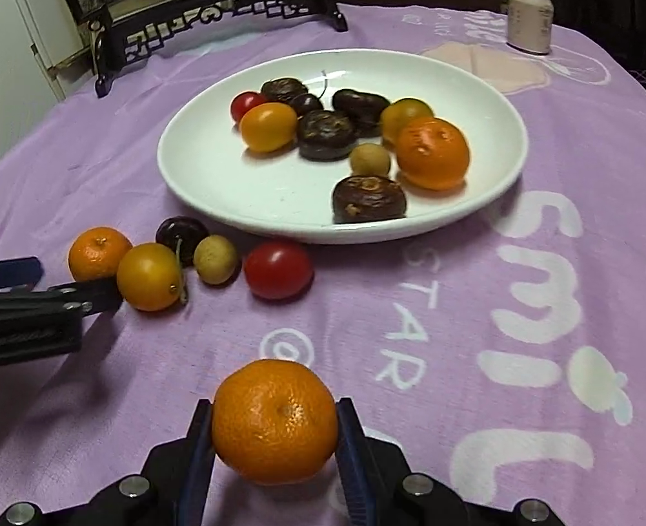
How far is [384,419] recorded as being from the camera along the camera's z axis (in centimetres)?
15.1

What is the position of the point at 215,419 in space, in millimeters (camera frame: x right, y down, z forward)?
(-30, 43, 102)

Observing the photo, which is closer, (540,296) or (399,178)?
(540,296)

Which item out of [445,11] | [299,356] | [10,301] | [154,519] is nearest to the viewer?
[154,519]

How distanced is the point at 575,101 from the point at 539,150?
13.4cm

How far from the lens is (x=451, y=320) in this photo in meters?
0.179

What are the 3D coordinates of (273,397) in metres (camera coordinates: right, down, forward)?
(-0.013, 0.037, 0.103)

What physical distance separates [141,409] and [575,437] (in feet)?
0.641

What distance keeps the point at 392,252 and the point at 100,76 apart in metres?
0.549

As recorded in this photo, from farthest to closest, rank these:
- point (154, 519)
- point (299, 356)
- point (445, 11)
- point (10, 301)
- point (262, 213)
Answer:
point (445, 11), point (262, 213), point (299, 356), point (10, 301), point (154, 519)

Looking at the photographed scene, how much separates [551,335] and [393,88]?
0.250 m

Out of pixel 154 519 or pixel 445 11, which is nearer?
pixel 154 519

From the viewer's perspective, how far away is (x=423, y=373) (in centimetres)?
16.3

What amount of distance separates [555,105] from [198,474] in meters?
0.401

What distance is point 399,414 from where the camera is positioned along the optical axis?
15.2 cm

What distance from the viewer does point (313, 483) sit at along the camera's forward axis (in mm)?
136

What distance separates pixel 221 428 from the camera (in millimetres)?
99

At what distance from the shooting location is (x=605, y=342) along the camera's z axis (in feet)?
0.515

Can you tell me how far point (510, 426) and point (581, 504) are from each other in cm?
4.8

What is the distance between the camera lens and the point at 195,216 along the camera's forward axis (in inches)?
9.81

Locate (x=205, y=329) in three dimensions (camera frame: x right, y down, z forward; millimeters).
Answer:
(-58, 33, 190)

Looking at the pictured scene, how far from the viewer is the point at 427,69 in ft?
1.037

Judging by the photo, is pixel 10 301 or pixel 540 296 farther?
pixel 540 296
